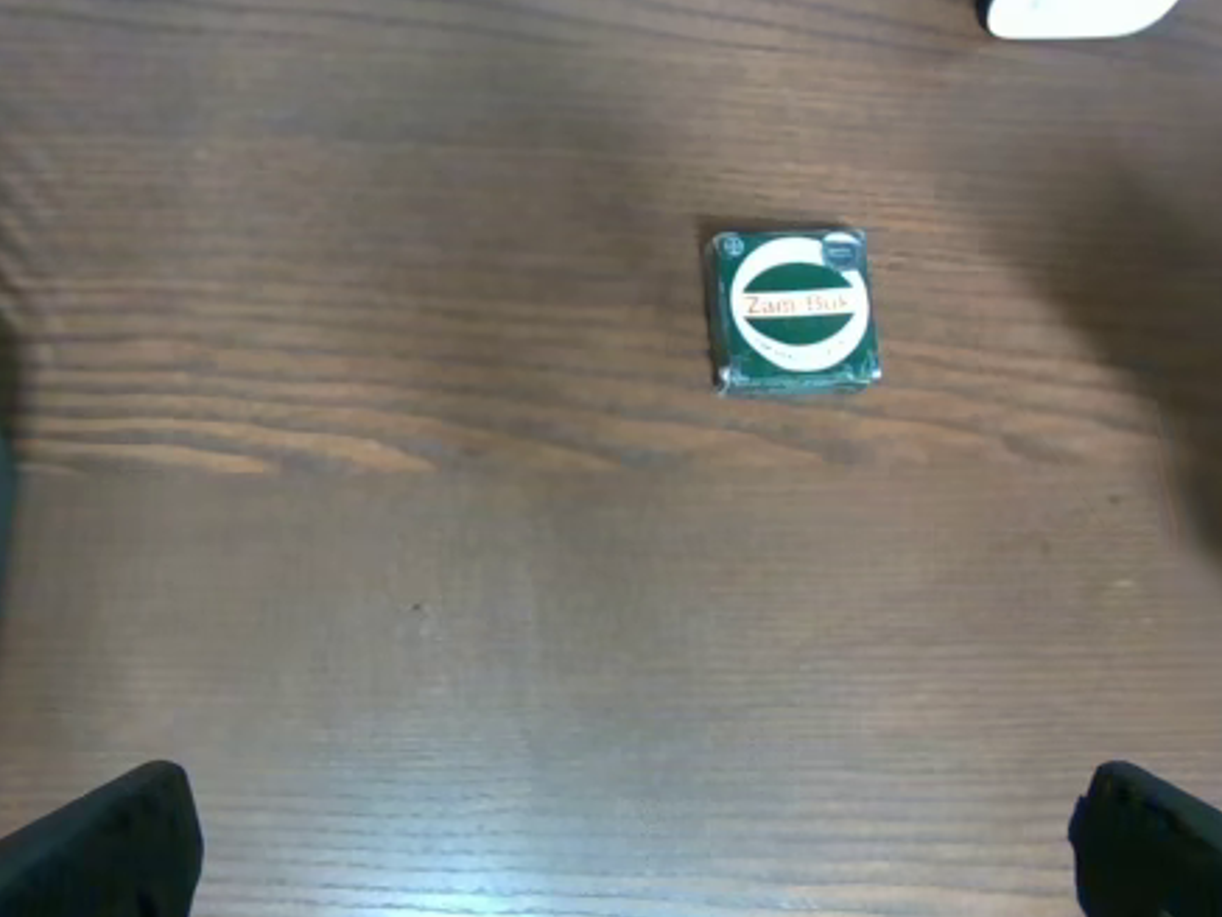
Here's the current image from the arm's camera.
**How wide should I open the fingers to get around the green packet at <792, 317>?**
0.064 m.

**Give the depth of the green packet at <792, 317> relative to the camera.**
0.361 m.

